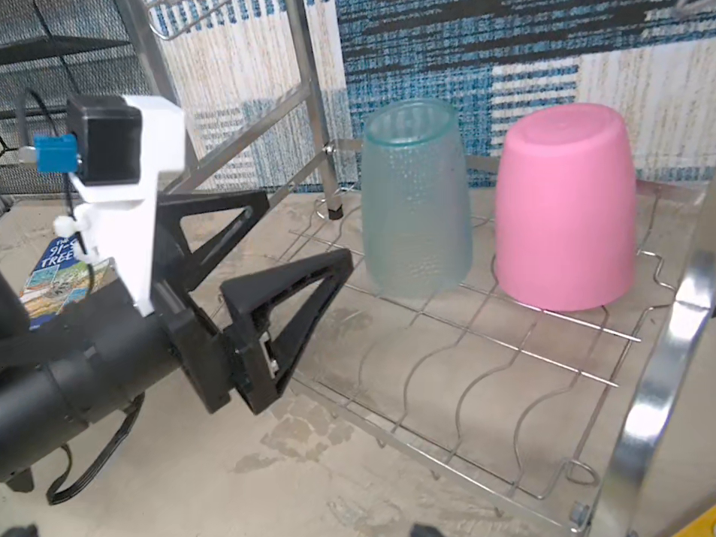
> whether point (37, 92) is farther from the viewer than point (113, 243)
Yes.
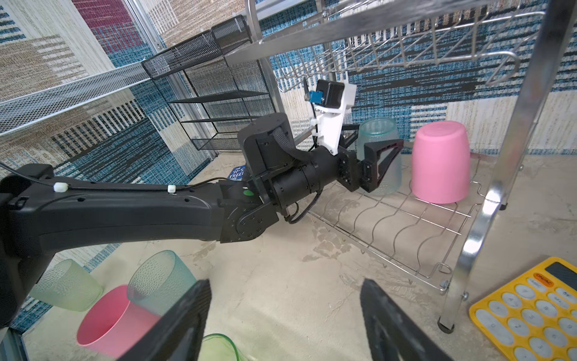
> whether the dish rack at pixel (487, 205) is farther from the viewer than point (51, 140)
No.
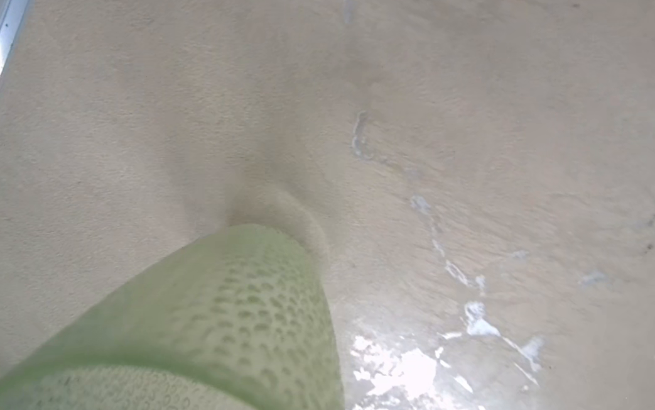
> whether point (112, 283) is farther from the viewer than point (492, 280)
Yes.
